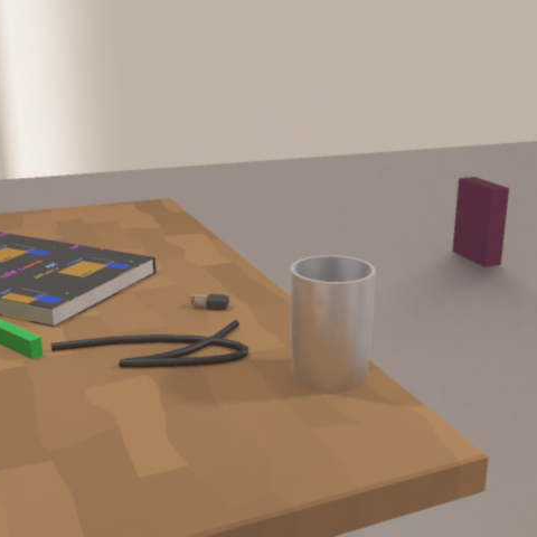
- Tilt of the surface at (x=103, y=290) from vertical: 1 deg
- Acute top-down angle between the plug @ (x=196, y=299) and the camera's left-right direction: 9 deg
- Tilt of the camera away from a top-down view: 71 deg
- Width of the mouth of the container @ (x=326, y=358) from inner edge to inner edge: 5.9 centimetres
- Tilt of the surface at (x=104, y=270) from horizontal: 0 deg
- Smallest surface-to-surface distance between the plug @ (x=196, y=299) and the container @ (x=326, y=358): 12.7 centimetres
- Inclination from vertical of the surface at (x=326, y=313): 1 deg
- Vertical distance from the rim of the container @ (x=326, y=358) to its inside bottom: 8.6 centimetres
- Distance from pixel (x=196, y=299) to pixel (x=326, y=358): 20.2 centimetres
